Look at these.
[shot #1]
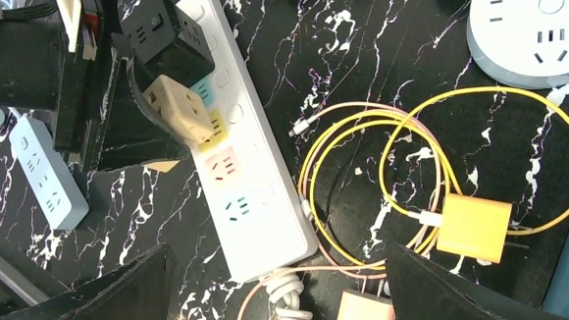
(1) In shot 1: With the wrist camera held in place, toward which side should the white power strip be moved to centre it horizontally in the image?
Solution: right
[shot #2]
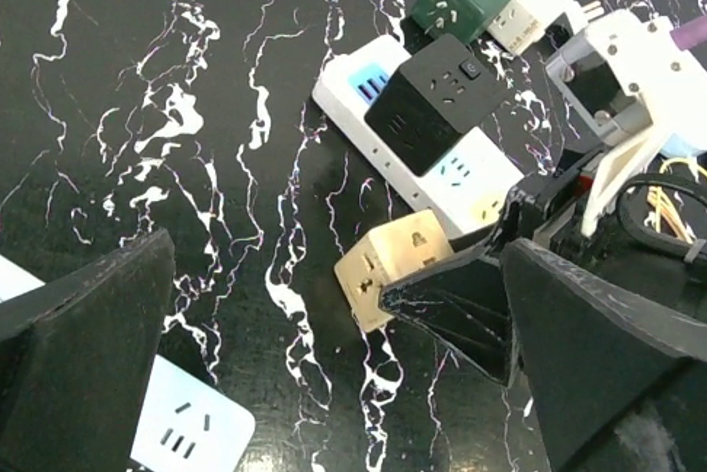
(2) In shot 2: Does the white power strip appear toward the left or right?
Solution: right
